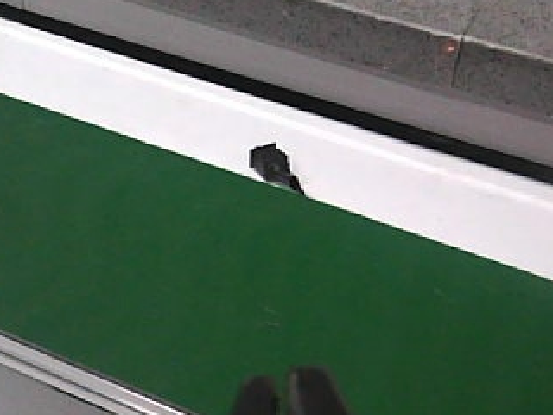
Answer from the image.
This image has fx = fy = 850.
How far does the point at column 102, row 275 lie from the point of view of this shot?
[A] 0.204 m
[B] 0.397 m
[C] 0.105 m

[B]

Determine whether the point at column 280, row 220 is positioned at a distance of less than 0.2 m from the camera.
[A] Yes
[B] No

[B]

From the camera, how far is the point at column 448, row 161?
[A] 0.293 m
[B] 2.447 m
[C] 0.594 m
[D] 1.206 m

[C]

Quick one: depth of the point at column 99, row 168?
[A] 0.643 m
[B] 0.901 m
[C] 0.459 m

[C]

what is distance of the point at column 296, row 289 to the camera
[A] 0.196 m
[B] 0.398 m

[B]

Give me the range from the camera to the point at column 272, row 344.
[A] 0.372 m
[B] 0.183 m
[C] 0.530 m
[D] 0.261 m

[A]

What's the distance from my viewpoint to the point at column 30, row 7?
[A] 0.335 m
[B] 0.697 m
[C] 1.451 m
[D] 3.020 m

[B]

